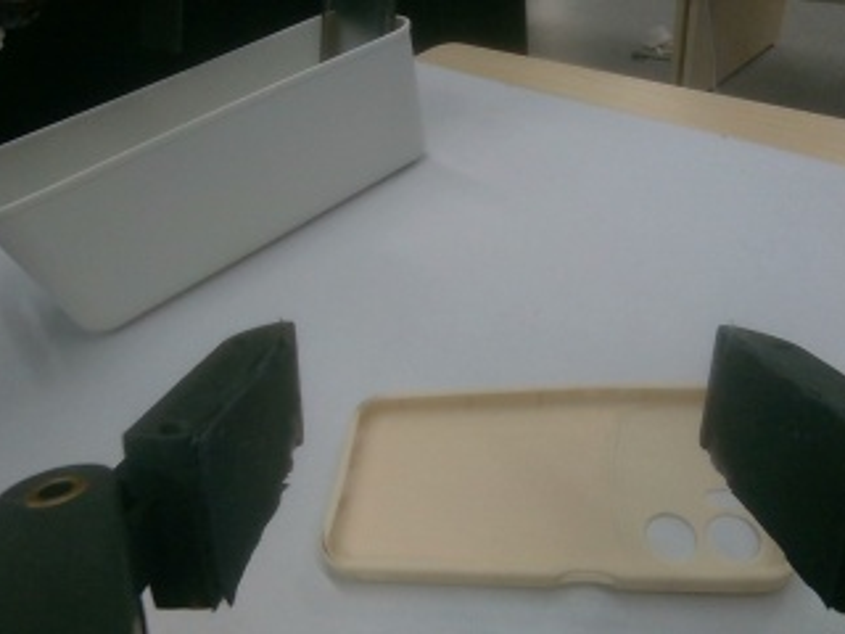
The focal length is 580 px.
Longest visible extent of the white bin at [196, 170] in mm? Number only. 256
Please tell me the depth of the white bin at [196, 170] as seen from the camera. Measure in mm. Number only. 326
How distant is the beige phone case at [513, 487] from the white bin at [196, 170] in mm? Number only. 248
